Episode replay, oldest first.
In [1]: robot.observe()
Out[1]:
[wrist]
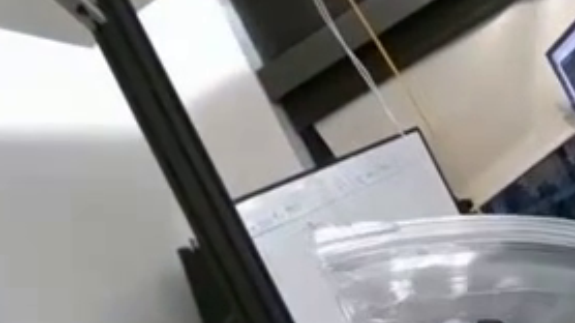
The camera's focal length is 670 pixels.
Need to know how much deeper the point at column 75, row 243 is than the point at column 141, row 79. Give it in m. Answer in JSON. {"estimate_m": 2.64}
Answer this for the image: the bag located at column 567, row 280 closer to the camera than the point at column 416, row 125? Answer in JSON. {"estimate": true}
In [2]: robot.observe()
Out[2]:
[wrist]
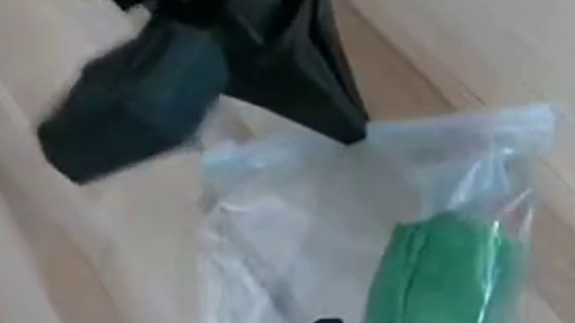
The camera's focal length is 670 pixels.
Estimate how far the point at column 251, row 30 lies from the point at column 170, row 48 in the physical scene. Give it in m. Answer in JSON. {"estimate_m": 0.04}
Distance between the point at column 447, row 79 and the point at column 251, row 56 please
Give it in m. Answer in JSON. {"estimate_m": 0.10}
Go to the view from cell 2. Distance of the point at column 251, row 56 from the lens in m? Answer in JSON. {"estimate_m": 0.22}
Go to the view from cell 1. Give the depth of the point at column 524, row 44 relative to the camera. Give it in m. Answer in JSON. {"estimate_m": 3.50}
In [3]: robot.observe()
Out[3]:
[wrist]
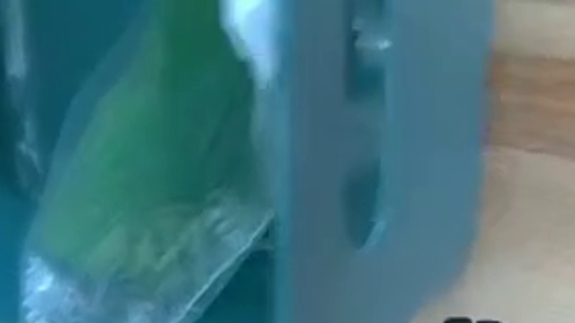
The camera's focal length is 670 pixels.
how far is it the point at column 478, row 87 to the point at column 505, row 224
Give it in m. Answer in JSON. {"estimate_m": 0.04}
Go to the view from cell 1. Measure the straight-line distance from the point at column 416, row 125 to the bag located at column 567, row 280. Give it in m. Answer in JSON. {"estimate_m": 3.73}
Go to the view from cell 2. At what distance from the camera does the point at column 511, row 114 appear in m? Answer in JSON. {"estimate_m": 0.27}
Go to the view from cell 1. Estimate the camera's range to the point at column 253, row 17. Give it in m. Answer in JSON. {"estimate_m": 4.33}
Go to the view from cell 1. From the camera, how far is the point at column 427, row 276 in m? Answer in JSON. {"estimate_m": 0.12}
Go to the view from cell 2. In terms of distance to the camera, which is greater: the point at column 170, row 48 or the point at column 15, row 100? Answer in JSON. {"estimate": "point at column 15, row 100"}
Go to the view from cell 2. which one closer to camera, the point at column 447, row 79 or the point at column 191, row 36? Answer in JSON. {"estimate": "point at column 191, row 36"}
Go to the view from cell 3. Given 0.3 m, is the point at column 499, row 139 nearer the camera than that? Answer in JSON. {"estimate": true}
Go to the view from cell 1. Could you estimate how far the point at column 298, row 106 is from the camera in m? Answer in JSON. {"estimate_m": 4.17}
